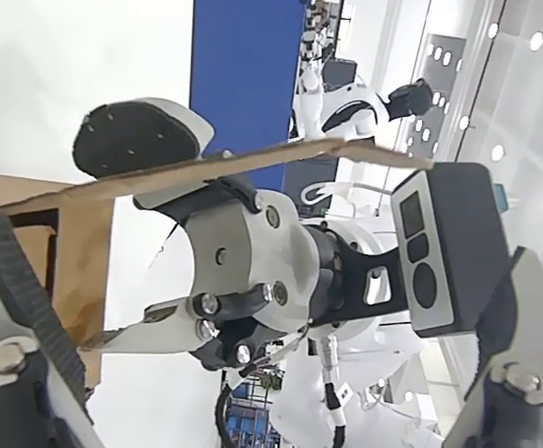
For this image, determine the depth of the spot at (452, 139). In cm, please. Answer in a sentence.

Along the camera's viewing axis, the spot at (452, 139) is 732.0 centimeters out.

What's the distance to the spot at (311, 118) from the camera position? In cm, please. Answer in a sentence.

Measured from the camera, the spot at (311, 118) is 226.7 centimeters away.

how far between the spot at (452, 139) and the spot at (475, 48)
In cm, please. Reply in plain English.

Straight-line distance, the spot at (452, 139) to the spot at (475, 48): 135.1 centimeters.

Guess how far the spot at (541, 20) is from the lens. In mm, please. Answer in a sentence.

The spot at (541, 20) is at a depth of 6224 millimeters.

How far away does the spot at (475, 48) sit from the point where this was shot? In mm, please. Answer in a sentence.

In this image, the depth of the spot at (475, 48) is roughly 6961 millimeters.

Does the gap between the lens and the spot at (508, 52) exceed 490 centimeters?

yes

